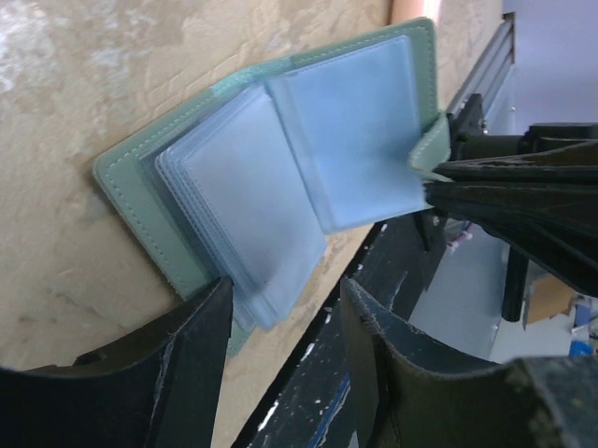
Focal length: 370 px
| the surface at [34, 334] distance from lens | 11 cm. |
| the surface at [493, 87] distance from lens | 48 cm. |
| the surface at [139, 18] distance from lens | 12 cm. |
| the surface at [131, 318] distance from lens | 13 cm. |
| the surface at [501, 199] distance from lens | 13 cm. |
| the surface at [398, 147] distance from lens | 16 cm. |
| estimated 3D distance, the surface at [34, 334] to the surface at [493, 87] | 55 cm. |
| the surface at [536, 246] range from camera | 14 cm. |
